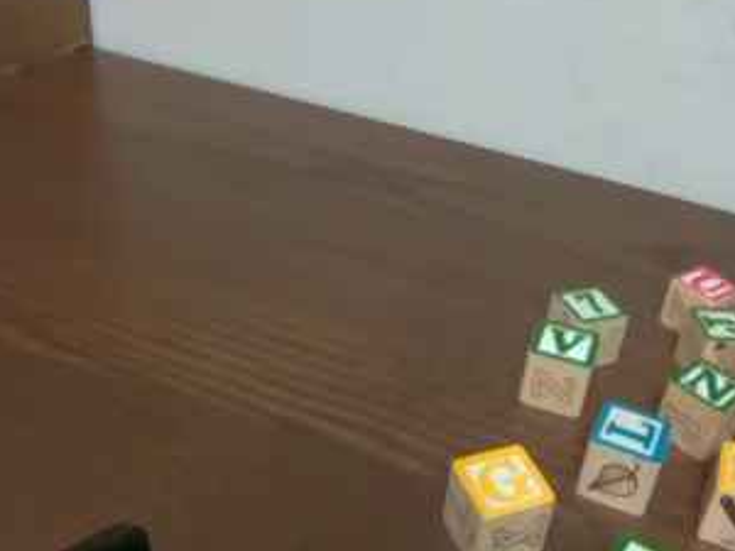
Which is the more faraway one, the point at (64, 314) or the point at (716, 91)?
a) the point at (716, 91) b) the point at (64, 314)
a

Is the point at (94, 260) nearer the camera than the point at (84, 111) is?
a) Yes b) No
a

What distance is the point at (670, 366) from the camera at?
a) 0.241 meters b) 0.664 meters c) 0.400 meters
c

